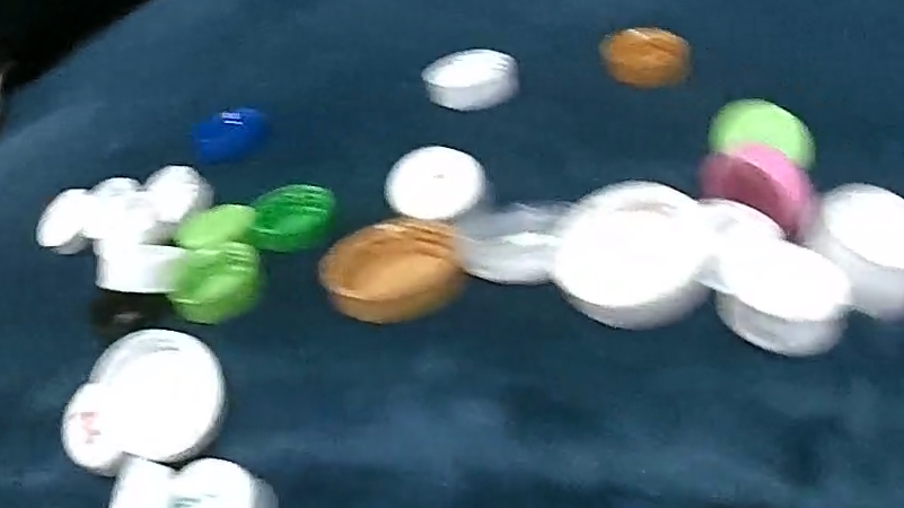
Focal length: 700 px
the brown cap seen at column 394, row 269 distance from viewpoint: 20.9 centimetres
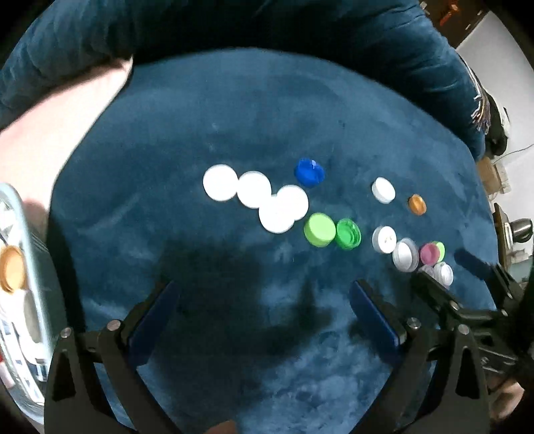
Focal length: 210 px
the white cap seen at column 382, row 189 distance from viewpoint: 22.8 centimetres
